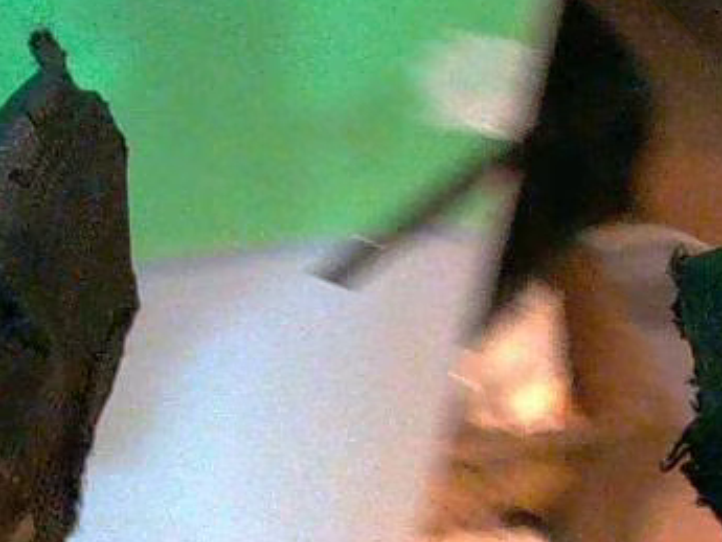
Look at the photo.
Query: depth of pixel (467, 24)
I need it in centimeters. Number only.
Result: 31.2
Query: Estimate depth: pixel (589, 352). I need it in centimeters. Number only.
Result: 82.6
Query: What is the distance between the camera and pixel (706, 300), in centimeters? Number only.
Result: 8.9
Query: depth from camera for pixel (34, 379)
I need it in centimeters. Number only.
Result: 6.8
Query: For my depth test, please say which of pixel (603, 342) and pixel (57, 210) is the farther object.
Result: pixel (603, 342)
Query: Please tell me the depth of pixel (423, 82) as seen from the camera. I need it in centimeters. Number only.
Result: 32.6
Query: Kindly provide the distance between pixel (34, 379) and pixel (589, 352). I need it in centimeters. Number only.
Result: 80.0
